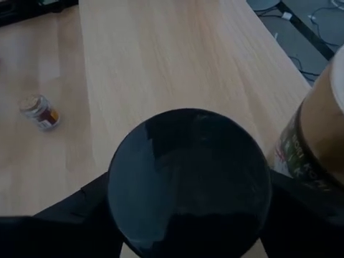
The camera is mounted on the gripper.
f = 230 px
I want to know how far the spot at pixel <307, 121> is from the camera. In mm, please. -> 84 millimeters
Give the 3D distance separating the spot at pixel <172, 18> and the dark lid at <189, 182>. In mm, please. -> 258 millimeters
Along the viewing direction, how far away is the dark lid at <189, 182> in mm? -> 71 millimeters
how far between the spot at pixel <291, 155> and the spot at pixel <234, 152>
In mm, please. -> 36 millimeters
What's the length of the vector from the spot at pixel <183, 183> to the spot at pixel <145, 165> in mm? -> 13 millimeters
